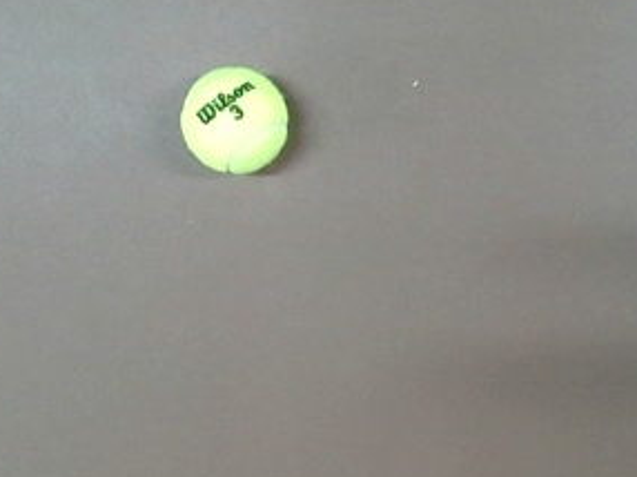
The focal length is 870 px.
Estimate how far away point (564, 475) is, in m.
0.637
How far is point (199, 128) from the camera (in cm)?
54.3
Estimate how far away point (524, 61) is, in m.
0.589
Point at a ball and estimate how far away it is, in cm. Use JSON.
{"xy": [232, 117], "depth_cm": 53.6}
